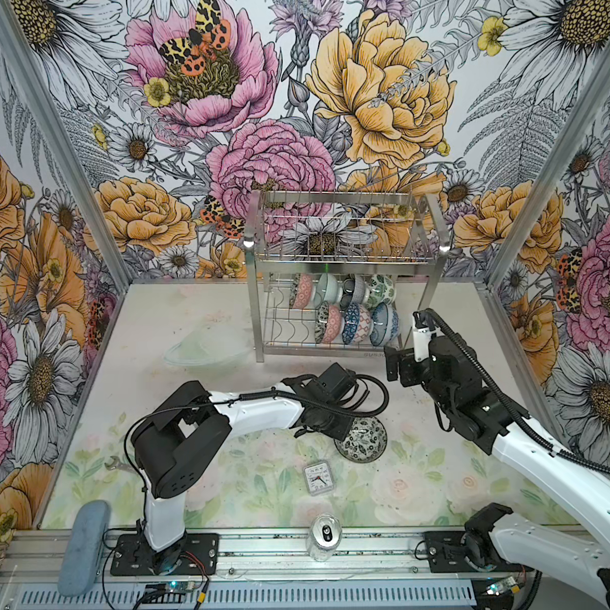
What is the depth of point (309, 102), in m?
0.866
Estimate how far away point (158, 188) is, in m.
1.013
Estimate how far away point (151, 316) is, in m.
1.137
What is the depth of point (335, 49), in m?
0.793
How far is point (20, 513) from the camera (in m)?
0.791
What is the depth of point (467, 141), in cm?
94.0
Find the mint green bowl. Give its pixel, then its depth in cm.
(327, 289), 104.7 cm
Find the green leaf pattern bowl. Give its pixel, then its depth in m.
(378, 289), 1.137 m
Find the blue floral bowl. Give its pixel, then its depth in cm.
(386, 323), 97.3 cm
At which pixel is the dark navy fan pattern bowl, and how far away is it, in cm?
(354, 288), 104.8 cm
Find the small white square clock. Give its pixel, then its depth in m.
(319, 478), 0.827 m
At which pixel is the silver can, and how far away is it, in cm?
(327, 531), 65.5 cm
